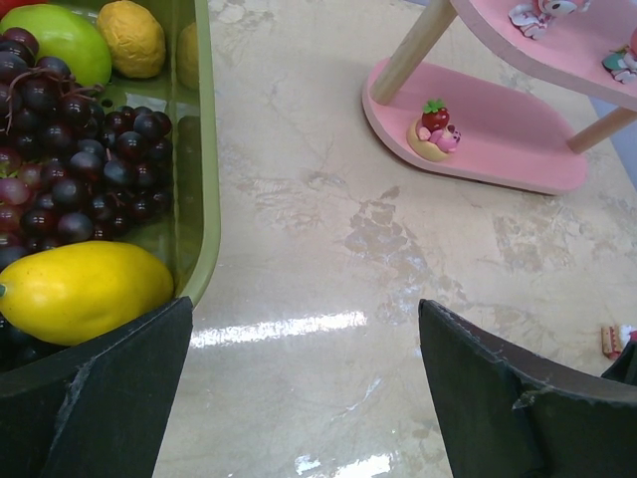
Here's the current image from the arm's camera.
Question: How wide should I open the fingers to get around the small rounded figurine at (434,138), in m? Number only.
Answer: 0.05

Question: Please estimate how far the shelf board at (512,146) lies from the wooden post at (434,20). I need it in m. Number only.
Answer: 0.25

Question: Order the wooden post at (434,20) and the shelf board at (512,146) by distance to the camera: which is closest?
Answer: wooden post

